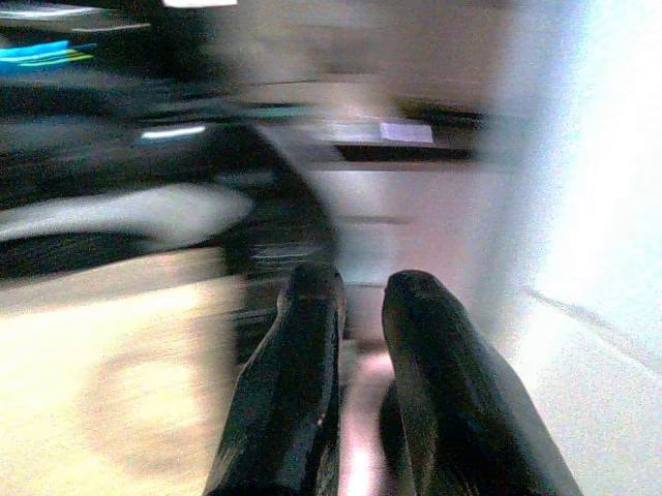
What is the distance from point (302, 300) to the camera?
7.8 cm

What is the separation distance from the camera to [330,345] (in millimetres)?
69

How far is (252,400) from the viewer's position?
0.061 m

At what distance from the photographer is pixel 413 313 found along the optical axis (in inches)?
3.10

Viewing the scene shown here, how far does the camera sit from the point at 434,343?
7.0cm

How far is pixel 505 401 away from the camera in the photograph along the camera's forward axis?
61 mm

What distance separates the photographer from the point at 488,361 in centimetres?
6.6

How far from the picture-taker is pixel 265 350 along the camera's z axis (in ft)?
0.220
